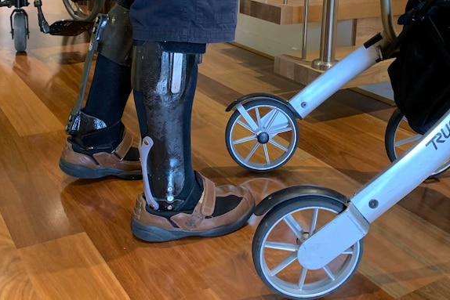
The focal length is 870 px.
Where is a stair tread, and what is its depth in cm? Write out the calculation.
Pixel: (314, 5)
Edge pixels: (241, 10), (405, 2)
Size in pixels = sqrt((405 - 241)**2 + (10 - 2)**2) = 164 px
True size ~ 57.3 cm
Depth = focal length * true size / size in pixels = 870 * 57.3 / 164 = 304.0 cm
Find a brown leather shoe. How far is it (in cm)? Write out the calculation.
Pixel: (196, 218)
Edge pixels: (132, 228), (252, 204)
Size in pixels = sqrt((252 - 132)**2 + (228 - 204)**2) = 122 px
True size ~ 29.1 cm
Depth = focal length * true size / size in pixels = 870 * 29.1 / 122 = 207.5 cm
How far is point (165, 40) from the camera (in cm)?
188.1
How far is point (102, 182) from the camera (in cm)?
232.1
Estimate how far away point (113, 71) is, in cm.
220.4
